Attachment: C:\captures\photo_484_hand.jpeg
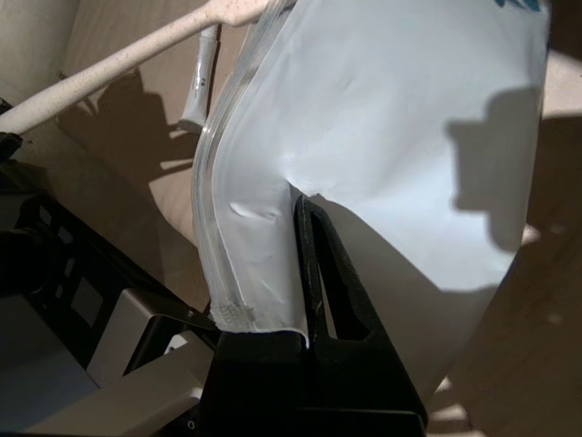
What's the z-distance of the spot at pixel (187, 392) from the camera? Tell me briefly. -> Close to 38cm.
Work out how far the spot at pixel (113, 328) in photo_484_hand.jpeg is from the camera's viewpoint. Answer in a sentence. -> That's 49cm.
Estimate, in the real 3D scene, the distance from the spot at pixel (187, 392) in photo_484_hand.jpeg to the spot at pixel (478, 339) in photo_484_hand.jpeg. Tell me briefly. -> approx 27cm
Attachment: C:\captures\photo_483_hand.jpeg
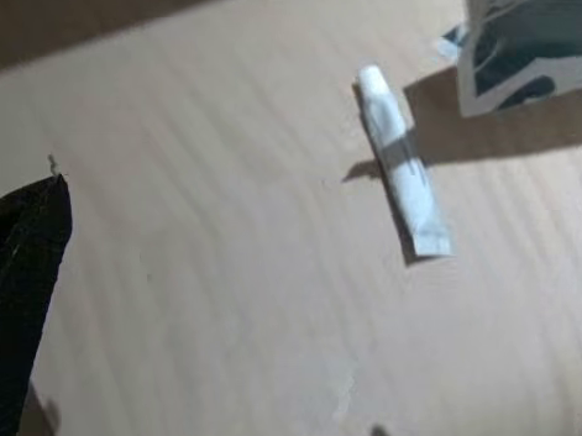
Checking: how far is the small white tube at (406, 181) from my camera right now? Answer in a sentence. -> That's 29cm.
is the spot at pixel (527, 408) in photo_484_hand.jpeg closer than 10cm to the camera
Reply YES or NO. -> NO
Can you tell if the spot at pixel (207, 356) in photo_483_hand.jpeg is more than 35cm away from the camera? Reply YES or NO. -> NO
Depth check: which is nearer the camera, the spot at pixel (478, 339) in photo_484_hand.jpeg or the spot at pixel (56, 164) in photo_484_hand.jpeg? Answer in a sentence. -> It's the spot at pixel (478, 339) in photo_484_hand.jpeg.
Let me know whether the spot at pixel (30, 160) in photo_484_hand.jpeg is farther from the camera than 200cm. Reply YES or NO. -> NO
